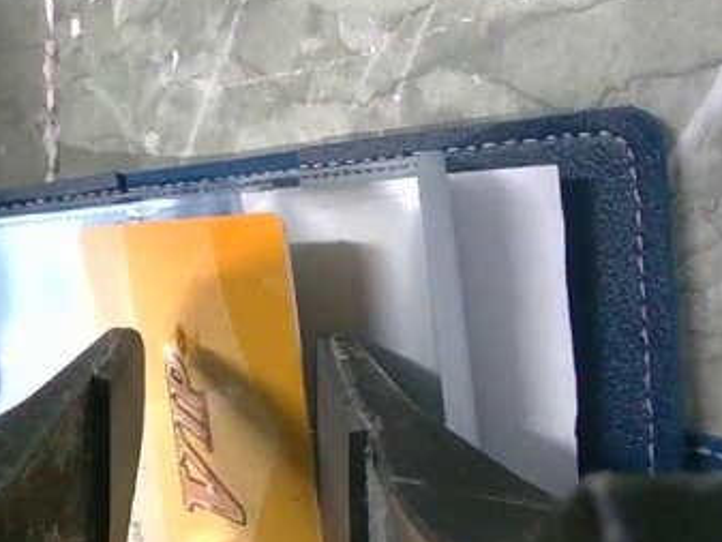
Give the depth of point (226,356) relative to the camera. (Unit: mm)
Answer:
150
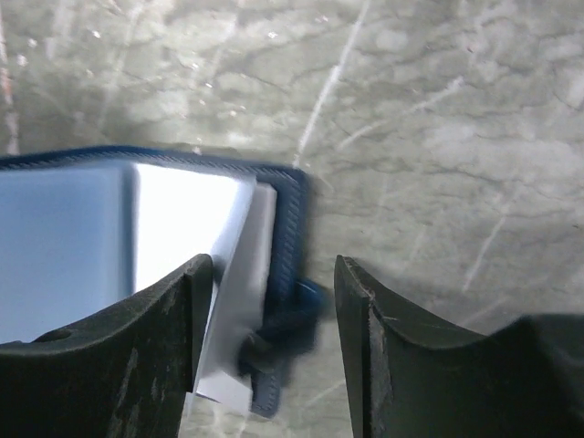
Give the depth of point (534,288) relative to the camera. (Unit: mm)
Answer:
144
